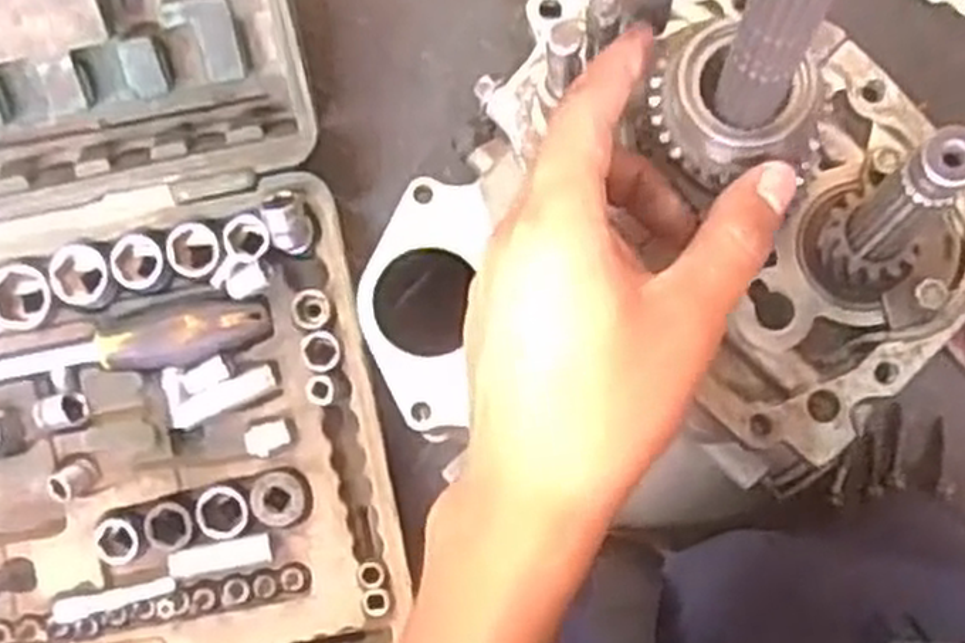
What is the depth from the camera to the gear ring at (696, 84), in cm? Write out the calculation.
Edges: (646, 105), (823, 105)
Actual size across the view ~ 5.5 cm
Size in pixels = 823 - 646 = 177 px
Focal length ~ 1040 px
Depth = focal length * actual size / size in pixels = 1040 * 5.5 / 177 = 32.3 cm
